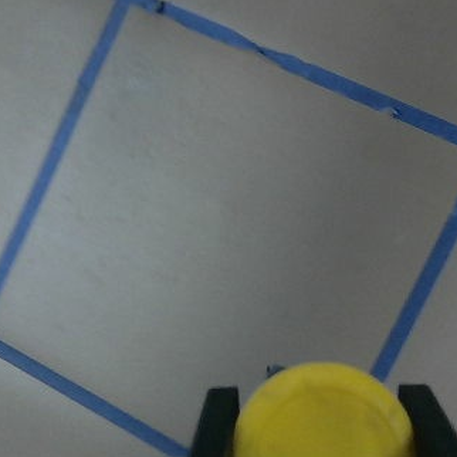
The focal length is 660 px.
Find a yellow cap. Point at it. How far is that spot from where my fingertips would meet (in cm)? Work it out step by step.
Where the fingertips would meet: at (316, 427), depth ~ 16.0 cm
Yellow cap: at (324, 437), depth ~ 14.2 cm
Ahead = object depth - fingertip depth = 14.2 - 16.0 = -1.8 cm
Right of the fingertips ~ 0.0 cm
Down from the fingertips ~ -0.4 cm
Distance = sqrt(ahead**2 + right**2 + down**2) = sqrt((-1.8)**2 + 0.0**2 + (-0.4)**2) = 1.8 cm
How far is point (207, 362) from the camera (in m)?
0.397
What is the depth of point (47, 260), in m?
0.418
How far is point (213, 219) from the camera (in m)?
0.397
